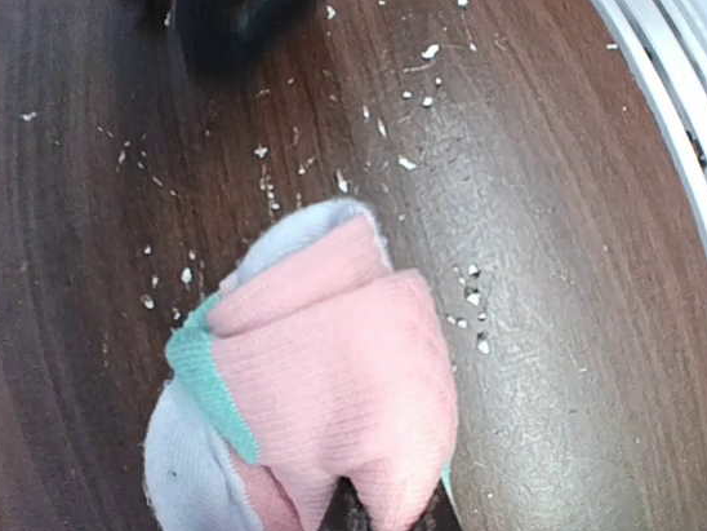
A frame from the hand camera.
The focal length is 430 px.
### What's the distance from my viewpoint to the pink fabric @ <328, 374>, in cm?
Around 8 centimeters

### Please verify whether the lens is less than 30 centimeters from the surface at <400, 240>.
Yes

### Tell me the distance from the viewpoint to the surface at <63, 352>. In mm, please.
Around 120 millimeters

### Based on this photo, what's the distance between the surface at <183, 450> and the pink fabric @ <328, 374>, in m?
Around 0.05 meters

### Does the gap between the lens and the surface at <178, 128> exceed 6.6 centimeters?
Yes

